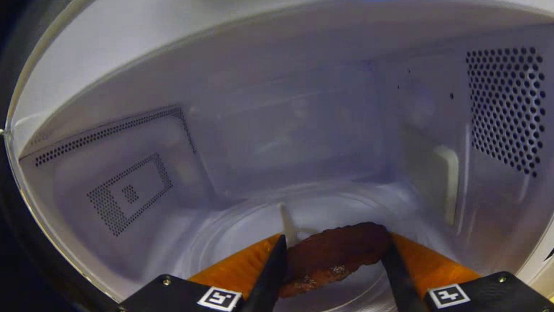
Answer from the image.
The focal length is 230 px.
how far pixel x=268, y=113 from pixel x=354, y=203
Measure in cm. 15.6
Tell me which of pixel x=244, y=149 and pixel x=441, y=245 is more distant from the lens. pixel x=244, y=149
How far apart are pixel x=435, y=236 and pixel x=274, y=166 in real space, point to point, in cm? 21.5
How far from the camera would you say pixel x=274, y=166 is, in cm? 31.1
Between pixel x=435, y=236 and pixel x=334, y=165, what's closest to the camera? pixel x=435, y=236
